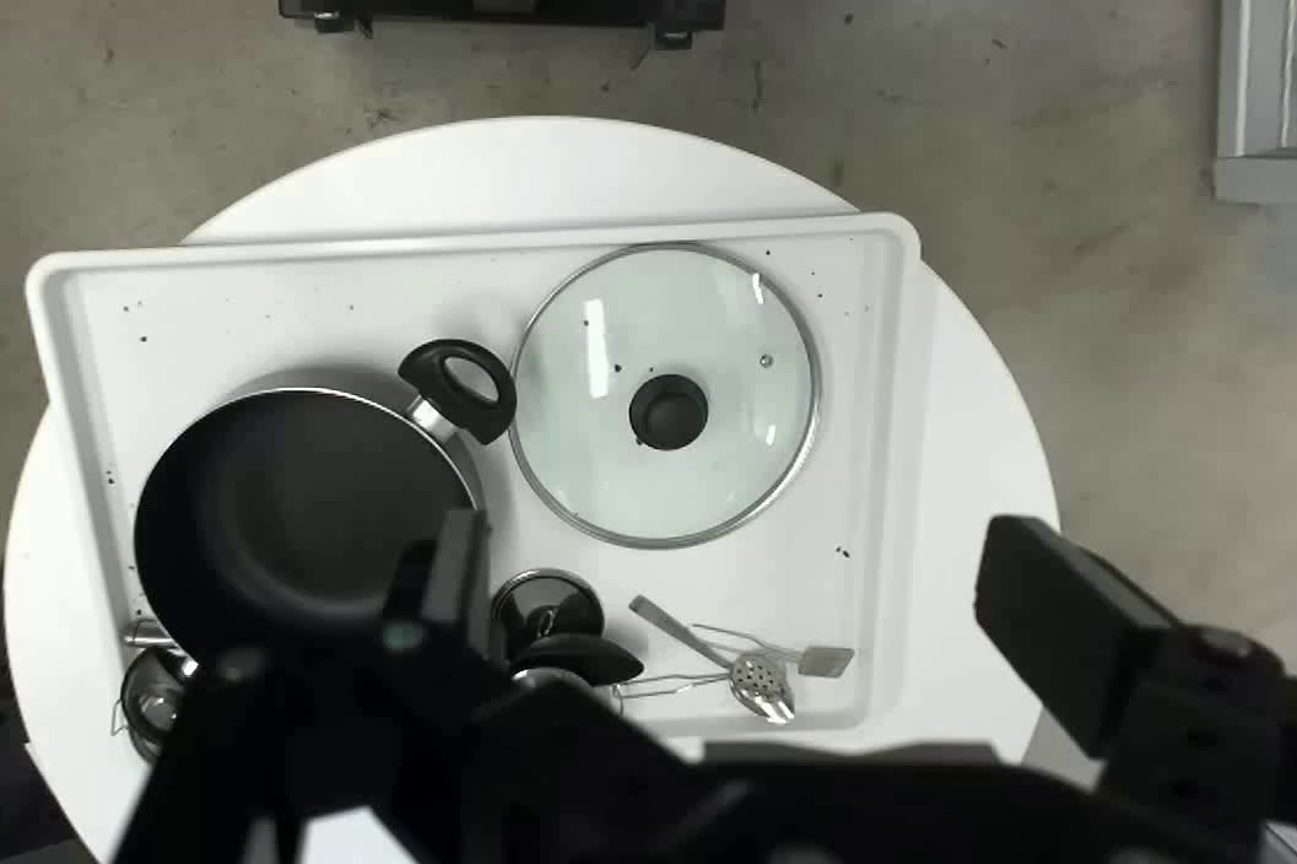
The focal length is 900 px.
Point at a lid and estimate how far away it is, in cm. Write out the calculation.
Pixel: (621, 424)
Endpoints: (663, 246), (663, 547)
Size in pixels = 547 − 246 = 301 px
True size ≈ 24.5 cm
Depth = focal length × true size / size in pixels = 900 × 24.5 / 301 = 73.3 cm
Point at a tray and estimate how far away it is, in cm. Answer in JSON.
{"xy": [437, 289], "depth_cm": 69.2}
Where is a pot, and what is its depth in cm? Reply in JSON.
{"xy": [308, 505], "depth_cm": 74.1}
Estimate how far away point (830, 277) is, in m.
0.681
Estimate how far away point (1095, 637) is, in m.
0.128
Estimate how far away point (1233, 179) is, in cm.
131.7
